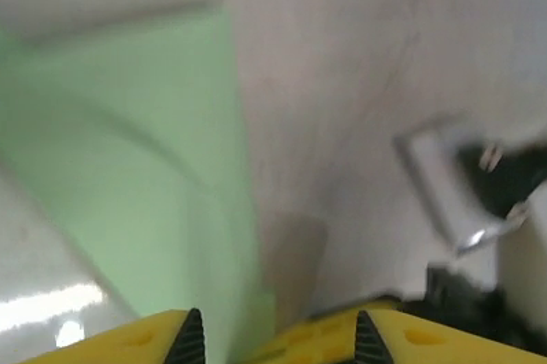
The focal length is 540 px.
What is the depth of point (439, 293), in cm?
20.1
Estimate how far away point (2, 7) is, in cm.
11.7
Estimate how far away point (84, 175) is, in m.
0.138
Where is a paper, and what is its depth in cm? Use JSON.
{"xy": [114, 121], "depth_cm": 14.1}
